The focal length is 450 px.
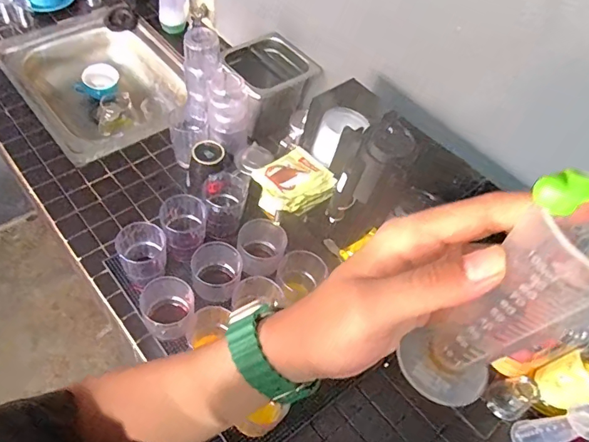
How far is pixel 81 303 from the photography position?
164.5cm

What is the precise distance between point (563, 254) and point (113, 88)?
127.3 centimetres

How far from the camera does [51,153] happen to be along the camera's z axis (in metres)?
0.951

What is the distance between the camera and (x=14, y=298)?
63.66 inches

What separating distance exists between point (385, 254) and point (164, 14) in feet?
4.100

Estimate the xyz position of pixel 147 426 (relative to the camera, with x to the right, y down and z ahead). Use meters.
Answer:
(-0.104, 0.145, 0.294)

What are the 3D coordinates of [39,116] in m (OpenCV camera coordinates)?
(-0.595, -0.242, 0.991)

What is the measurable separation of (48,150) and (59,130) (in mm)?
61

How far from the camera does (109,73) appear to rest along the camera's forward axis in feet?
4.075

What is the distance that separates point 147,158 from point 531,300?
2.971 ft

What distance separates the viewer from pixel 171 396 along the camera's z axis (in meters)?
0.291

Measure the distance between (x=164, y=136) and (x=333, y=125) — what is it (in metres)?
0.401

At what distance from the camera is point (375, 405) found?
0.728 metres

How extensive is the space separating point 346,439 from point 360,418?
4.1 cm

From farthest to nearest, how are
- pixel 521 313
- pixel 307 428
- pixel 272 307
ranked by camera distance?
pixel 307 428
pixel 272 307
pixel 521 313

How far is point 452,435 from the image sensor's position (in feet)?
2.347

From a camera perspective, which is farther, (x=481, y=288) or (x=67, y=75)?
(x=67, y=75)

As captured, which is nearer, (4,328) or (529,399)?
(529,399)

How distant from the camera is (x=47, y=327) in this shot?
5.146 ft

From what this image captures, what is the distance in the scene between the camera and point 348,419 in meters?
0.707

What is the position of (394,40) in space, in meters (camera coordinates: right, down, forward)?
(0.213, -0.400, 1.090)

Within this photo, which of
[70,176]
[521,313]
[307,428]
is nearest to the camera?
[521,313]

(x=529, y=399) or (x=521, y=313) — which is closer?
(x=521, y=313)
